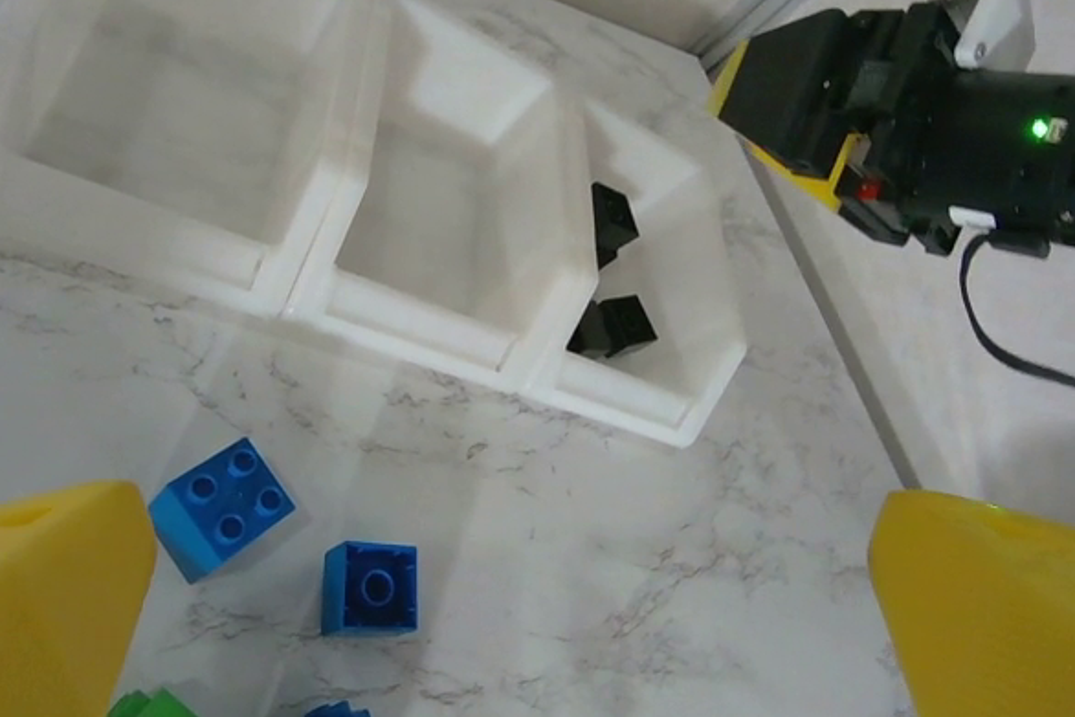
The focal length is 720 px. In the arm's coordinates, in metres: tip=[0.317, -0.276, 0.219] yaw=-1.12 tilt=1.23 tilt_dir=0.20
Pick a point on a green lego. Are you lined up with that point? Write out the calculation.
Green lego: pixel (158, 716)
Going straight down, the gripper lands at: (165, 680)
Error right in the picture ≈ 0.000 m
Error up in the picture ≈ -0.009 m
Picture right, in the arm's axes = (cos(yaw), sin(yaw)) = (cos(-1.12), sin(-1.12)) = (0.436, -0.900)
Picture up, in the arm's axes = (-sin(yaw), cos(yaw)) = (0.900, 0.436)
Move = error right * picture right + error up * picture up = 0.000 * (0.436, -0.900) + (-0.009) * (0.900, 0.436) = (-0.008, -0.004) m
Goal = tip + move = (0.317, -0.276) + (-0.008, -0.004) = (0.309, -0.280) m
Distance to move = sqrt((-0.008)^2 + (-0.004)^2) = 0.009 m
Lined up (within 0.02 m)? 0.009 < 0.02, so yes
